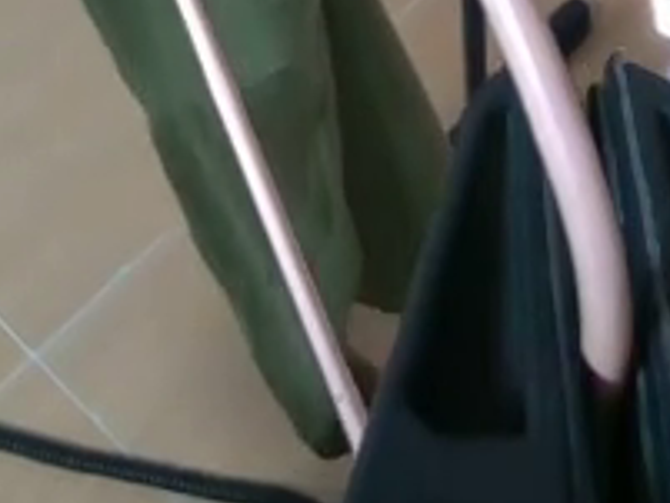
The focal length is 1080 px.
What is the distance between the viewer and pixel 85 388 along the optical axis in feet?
3.538

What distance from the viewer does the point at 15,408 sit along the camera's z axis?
1085mm

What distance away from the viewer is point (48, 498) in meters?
1.044

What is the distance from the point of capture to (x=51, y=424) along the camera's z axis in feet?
3.518

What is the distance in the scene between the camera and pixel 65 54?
123.6 centimetres

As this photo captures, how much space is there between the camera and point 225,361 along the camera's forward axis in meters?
1.068

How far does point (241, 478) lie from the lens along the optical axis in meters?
1.020
